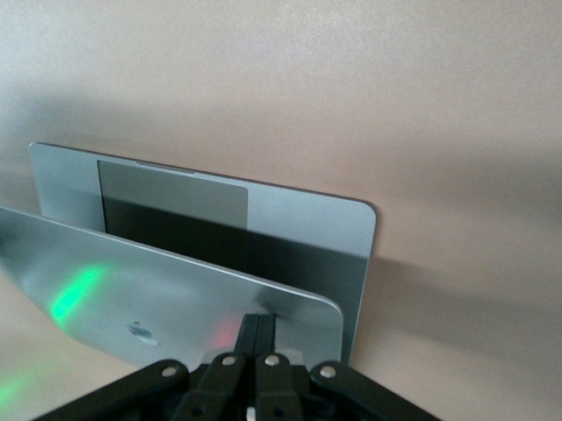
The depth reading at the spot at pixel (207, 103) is 22.6 cm.
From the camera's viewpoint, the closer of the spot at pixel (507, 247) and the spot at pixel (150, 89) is the spot at pixel (507, 247).
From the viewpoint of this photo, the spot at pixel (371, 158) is 19.9 cm away.
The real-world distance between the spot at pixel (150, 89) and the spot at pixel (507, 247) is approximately 24.9 cm.
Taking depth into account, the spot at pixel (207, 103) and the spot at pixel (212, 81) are 1.4 cm apart.
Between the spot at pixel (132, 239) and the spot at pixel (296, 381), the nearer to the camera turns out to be the spot at pixel (296, 381).
